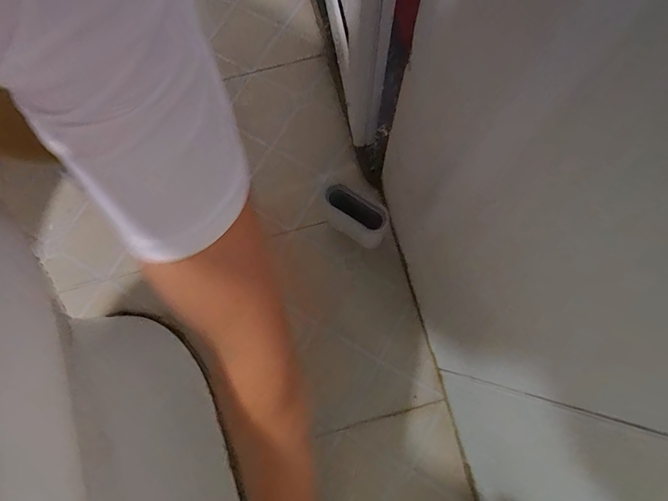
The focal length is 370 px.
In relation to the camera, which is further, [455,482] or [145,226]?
[455,482]

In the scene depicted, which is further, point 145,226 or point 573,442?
point 573,442

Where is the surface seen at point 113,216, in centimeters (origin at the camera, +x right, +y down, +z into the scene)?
(-11.7, -1.8, 19.8)

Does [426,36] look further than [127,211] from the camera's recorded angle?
Yes

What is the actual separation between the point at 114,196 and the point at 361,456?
18.50 inches

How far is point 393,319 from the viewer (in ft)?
1.780

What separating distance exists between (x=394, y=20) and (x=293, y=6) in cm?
42.6

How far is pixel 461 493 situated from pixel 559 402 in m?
0.340

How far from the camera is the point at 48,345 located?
0.215m

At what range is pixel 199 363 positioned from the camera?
53.5 centimetres

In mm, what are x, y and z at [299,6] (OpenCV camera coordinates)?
(-63, -442, 677)

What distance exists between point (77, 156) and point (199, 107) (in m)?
0.060

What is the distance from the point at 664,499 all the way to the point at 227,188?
0.256 meters

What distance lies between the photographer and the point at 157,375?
504 millimetres

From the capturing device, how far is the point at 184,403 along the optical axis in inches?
19.72

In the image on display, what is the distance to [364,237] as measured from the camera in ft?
1.828

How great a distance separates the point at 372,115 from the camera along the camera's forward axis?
47.2 centimetres

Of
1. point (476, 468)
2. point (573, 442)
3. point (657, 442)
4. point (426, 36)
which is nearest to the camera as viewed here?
point (657, 442)

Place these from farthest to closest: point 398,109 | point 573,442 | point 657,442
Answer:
point 398,109 → point 573,442 → point 657,442

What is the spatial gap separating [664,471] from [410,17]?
0.336 metres

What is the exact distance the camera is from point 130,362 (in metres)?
0.494

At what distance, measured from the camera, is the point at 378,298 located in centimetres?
55.1

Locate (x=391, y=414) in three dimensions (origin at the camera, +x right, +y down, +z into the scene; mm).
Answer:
(81, 230, 523)
